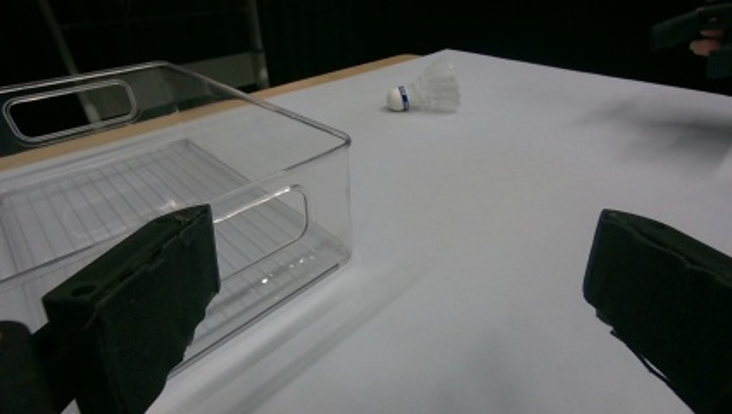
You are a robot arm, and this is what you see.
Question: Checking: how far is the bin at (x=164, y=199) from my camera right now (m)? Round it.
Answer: 0.29

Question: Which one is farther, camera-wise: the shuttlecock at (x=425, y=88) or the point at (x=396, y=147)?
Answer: shuttlecock at (x=425, y=88)

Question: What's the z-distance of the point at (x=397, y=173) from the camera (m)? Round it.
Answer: 0.32

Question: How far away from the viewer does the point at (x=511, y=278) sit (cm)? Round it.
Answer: 22

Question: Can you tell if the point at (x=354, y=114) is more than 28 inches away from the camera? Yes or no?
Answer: no

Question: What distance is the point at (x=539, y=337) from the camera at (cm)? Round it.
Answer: 18

